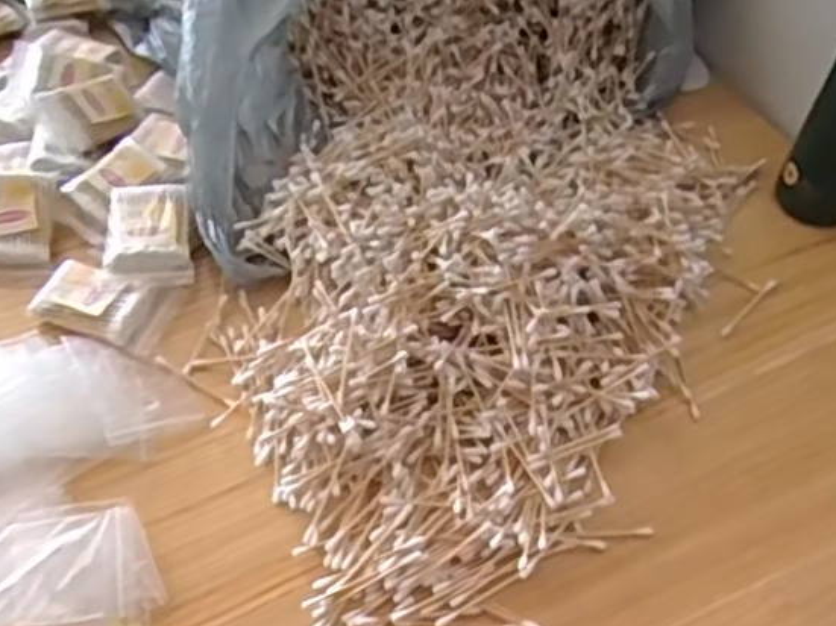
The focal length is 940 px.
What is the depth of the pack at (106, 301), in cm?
61.5
